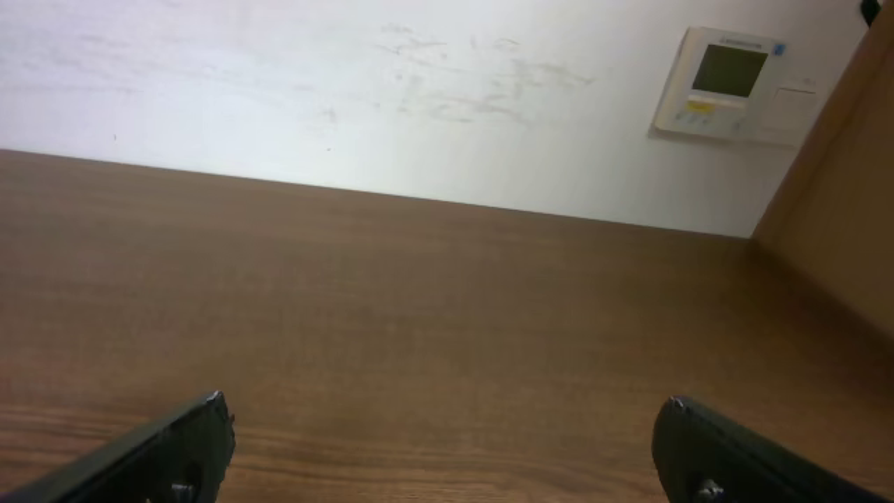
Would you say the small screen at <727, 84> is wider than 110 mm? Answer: no
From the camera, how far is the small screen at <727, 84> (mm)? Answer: approx. 589 mm
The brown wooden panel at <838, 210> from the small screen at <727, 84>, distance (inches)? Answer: approx. 8.7 in
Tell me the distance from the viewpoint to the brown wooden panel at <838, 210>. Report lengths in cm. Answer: approx. 58.7 cm
